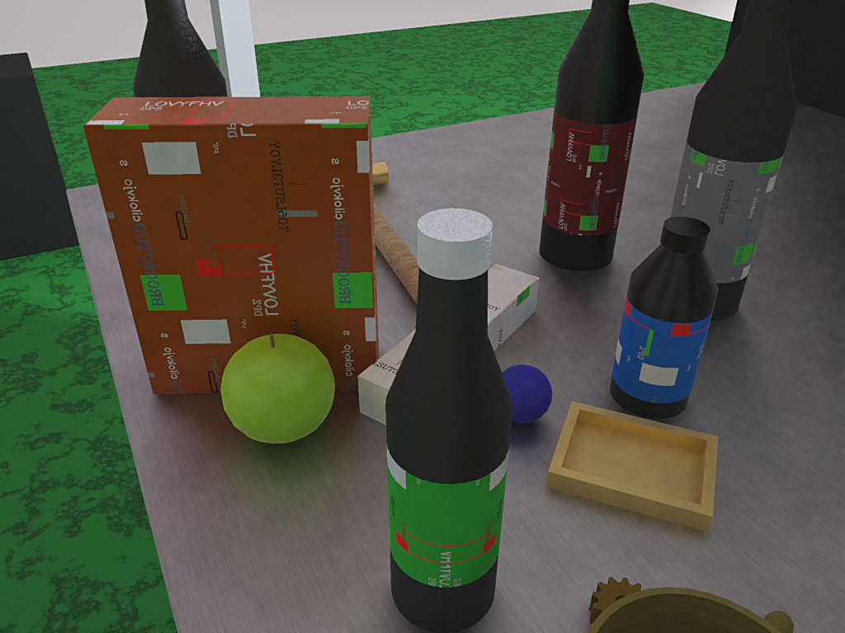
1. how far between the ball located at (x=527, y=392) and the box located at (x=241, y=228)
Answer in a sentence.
The segment joining the ball located at (x=527, y=392) and the box located at (x=241, y=228) has a length of 22.7 cm.
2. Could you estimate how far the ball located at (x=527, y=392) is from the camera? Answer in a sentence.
The photo places the ball located at (x=527, y=392) at a depth of 50.5 cm.
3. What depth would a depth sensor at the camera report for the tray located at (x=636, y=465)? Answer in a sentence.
In camera coordinates, the tray located at (x=636, y=465) has a depth of 49.2 cm.
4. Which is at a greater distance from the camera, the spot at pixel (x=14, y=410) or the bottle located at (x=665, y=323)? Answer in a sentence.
When the spot at pixel (x=14, y=410) and the bottle located at (x=665, y=323) are compared by camera distance, the farther is the spot at pixel (x=14, y=410).
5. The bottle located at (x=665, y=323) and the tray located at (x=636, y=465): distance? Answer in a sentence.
A string stretched from the bottle located at (x=665, y=323) to the tray located at (x=636, y=465) would measure 9.9 cm.
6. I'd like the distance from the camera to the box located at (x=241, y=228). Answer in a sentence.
The range from the camera to the box located at (x=241, y=228) is 48.0 cm.
